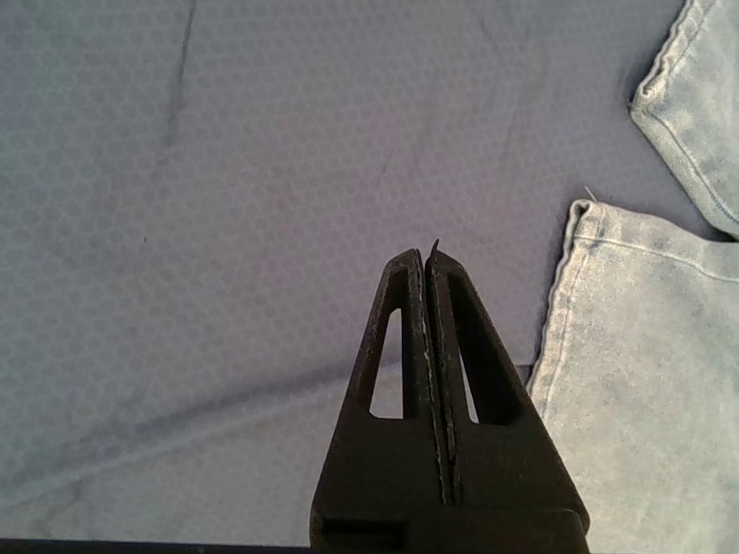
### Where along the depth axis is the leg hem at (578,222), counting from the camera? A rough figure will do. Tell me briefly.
Maybe 12 in.

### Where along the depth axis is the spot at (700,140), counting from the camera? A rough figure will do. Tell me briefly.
Maybe 13 in.

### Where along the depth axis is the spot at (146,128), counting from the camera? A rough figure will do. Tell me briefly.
Maybe 9 in.

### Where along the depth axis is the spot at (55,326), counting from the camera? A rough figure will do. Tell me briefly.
Maybe 9 in.

